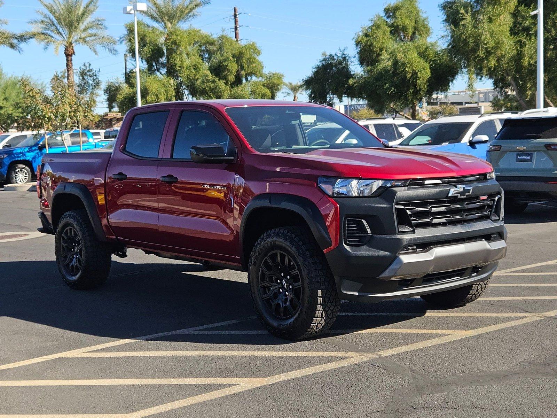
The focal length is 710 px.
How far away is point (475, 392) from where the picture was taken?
4.26m

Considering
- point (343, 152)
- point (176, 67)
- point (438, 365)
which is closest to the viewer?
point (438, 365)

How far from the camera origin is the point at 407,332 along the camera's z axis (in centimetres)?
562

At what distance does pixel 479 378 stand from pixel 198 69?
47508 mm

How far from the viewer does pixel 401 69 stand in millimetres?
33250

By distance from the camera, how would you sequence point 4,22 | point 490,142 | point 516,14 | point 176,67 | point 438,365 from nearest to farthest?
point 438,365 < point 490,142 < point 516,14 < point 4,22 < point 176,67

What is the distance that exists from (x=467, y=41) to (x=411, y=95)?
28.8ft

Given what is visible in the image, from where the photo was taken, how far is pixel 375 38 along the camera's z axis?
129 ft

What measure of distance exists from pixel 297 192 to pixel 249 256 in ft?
2.97

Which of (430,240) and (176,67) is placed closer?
(430,240)

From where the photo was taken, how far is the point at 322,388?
14.4 ft

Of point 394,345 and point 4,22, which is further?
point 4,22

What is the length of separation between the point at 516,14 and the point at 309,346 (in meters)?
24.3

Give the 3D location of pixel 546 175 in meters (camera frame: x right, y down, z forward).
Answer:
(4.32, -0.54, 11.40)

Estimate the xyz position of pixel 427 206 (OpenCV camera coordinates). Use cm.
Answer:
(107, -2, 509)

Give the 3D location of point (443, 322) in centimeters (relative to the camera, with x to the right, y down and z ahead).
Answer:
(137, 94, 587)

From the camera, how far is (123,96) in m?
47.6

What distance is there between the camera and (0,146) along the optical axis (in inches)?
1011

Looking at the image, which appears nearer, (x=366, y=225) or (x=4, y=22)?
(x=366, y=225)

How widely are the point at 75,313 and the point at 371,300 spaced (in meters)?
3.03

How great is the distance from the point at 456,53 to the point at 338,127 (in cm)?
2106

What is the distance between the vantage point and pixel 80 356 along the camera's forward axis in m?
5.26

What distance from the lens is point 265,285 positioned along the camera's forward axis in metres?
5.54
